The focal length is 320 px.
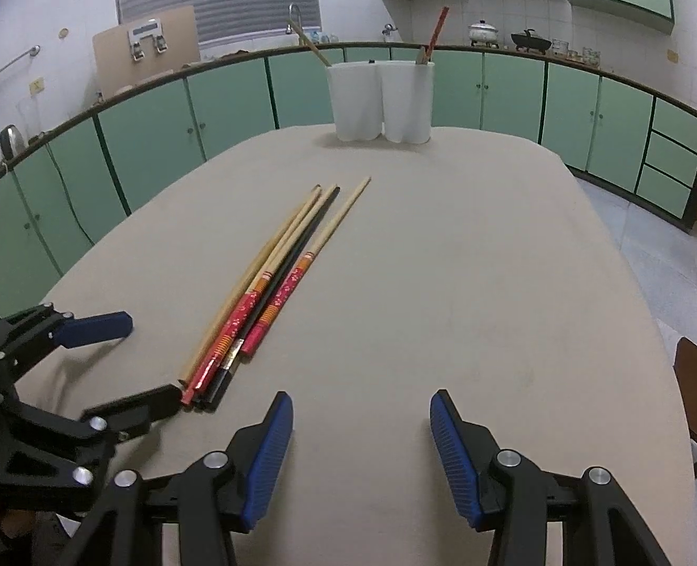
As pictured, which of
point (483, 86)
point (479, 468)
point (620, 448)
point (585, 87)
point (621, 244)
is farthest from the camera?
point (483, 86)

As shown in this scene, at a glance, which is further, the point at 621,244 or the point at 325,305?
the point at 621,244

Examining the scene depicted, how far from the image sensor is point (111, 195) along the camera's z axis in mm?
1124

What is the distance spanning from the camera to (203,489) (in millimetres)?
60

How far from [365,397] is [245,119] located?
5.453ft

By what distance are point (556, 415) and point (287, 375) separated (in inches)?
5.12

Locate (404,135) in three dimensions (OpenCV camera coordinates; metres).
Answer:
(0.078, -0.214, 0.427)

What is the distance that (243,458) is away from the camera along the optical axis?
0.251 feet

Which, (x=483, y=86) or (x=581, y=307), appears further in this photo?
(x=483, y=86)

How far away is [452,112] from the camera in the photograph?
216.2cm

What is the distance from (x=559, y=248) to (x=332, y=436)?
0.214m

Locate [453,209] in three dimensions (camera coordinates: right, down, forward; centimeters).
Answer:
(8.9, -6.5, 26.5)

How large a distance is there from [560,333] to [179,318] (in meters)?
0.234

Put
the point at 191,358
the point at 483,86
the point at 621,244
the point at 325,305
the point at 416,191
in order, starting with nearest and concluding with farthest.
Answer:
the point at 191,358
the point at 325,305
the point at 416,191
the point at 621,244
the point at 483,86

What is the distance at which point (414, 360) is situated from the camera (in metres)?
0.150

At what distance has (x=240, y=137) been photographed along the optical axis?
4.808 feet

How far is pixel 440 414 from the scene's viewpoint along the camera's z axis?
102mm

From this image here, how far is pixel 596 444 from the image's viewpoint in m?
0.098

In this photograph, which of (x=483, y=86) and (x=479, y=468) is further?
(x=483, y=86)

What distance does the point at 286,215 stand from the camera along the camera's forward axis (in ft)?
0.928

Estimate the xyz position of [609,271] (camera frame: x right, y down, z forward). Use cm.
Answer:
(19.7, -1.4, 18.6)

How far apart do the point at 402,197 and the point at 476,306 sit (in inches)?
5.89

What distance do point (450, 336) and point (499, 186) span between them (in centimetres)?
22.0
